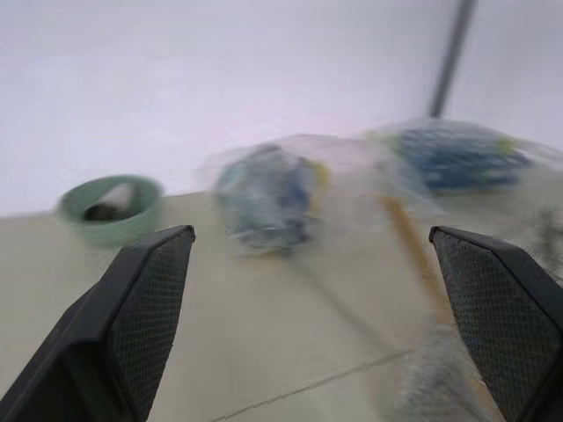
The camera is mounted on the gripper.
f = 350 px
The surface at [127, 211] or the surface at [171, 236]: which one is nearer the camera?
The surface at [171, 236].

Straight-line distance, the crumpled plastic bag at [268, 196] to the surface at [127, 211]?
0.222 m.

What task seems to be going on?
Possibly picking up plastic bags

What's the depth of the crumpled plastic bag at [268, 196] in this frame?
0.504 m.

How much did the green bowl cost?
I can't tell the green bowl's price from the photo.

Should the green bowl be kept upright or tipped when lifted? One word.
Upright

